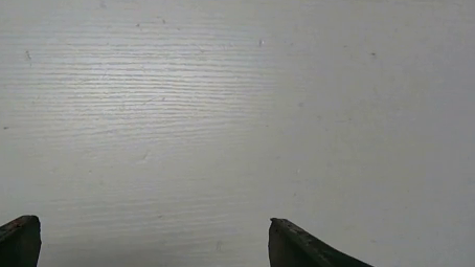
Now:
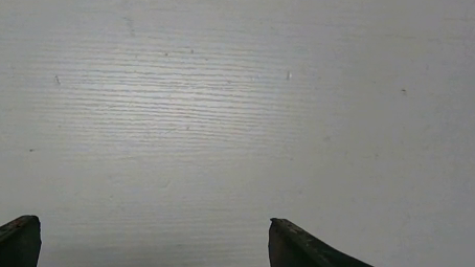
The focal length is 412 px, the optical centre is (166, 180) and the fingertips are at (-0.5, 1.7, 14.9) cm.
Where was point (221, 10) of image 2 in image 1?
out of view
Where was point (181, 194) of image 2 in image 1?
[160, 165]
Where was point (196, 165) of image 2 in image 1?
[173, 136]
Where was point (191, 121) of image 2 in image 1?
[166, 92]
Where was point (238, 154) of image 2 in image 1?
[214, 123]
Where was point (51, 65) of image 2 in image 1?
[21, 40]
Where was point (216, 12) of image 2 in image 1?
out of view
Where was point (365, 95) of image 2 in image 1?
[336, 60]
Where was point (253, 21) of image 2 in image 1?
out of view
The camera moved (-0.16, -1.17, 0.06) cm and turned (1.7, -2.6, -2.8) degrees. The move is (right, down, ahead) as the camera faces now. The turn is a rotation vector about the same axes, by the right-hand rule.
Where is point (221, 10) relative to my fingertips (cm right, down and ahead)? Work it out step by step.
In image 1: out of view, so can't triangulate
Depth ≈ 29.3 cm
Right of the camera = (x - centre x) · depth / focal length = (221 - 166) · 29.3 / 412 = 3.9 cm
Down from the camera = (y - centre y) · depth / focal length = (10 - 180) · 29.3 / 412 = -12.1 cm
Offset = (right, down, depth) - fingertips = (3.9, -12.1, 29.3) - (-0.5, 1.7, 14.9) = (4.4, -13.8, 14.4) cm
Between the fingers? no
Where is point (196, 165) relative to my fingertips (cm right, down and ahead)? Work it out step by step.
In image 1: (173, 136)
Lens distortion: small
With the camera's turn undone = (173, 136) rotated by (-1.7, 2.6, 2.8) degrees = (194, 149)
Disparity in y = 149 - 165 = -16 px
Pixels from centre = 149 - 180 = -31 px
Depth = (focal length · move down - pixels from centre · move ahead) / disparity = (412 · (-1.17) - (-31) · 0.06) / (-16) = (-482.04 - (-1.86)) / (-16) = -480.18 / (-16) = 30.0 cm
Right of the camera = (x - centre x) · depth / focal length = (196 - 166) · 30.0 / 412 = 2.2 cm
Down from the camera = (y - centre y) · depth / focal length = (165 - 180) · 30.0 / 412 = -1.1 cm
Offset = (right, down, depth) - fingertips = (2.2, -1.1, 30.0) - (-0.5, 1.7, 14.9) = (2.7, -2.8, 15.1) cm
Between the fingers? no
